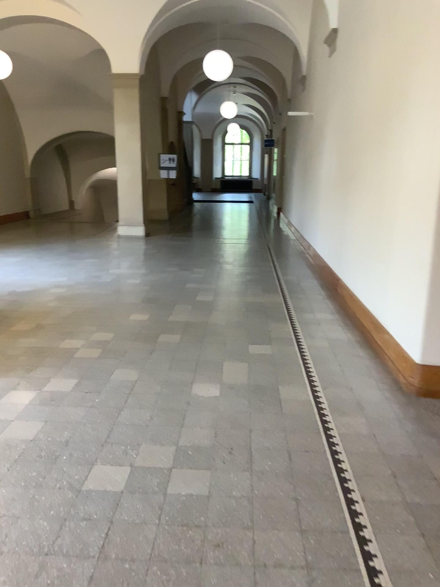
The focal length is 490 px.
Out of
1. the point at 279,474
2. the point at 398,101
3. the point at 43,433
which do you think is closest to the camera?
the point at 279,474

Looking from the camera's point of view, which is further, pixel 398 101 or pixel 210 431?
pixel 398 101

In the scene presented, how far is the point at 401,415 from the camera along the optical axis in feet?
9.89

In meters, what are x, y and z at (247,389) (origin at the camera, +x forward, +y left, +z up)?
(3.33, -0.19, -0.70)

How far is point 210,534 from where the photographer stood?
2.01 m

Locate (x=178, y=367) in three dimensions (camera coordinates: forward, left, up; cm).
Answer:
(367, 30, -60)

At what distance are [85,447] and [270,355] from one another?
5.86 feet

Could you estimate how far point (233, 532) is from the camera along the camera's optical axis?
202cm

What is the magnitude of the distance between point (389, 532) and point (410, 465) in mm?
548

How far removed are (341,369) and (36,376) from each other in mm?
2224

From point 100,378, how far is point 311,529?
189 centimetres

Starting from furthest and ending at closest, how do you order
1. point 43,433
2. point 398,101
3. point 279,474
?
point 398,101, point 43,433, point 279,474

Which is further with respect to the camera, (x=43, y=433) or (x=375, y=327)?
(x=375, y=327)

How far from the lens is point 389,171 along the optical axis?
4.25m

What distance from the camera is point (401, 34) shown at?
4066 millimetres

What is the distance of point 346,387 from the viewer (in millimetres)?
3375

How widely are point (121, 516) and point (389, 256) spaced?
2.98m

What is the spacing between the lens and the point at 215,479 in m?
2.35

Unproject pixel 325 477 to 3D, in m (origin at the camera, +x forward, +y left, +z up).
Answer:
(2.38, -0.52, -0.92)

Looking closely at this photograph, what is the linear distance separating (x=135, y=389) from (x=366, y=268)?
2.71 meters

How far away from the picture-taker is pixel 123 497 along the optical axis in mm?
2201

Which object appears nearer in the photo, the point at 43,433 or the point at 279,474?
the point at 279,474

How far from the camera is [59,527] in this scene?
6.63 ft
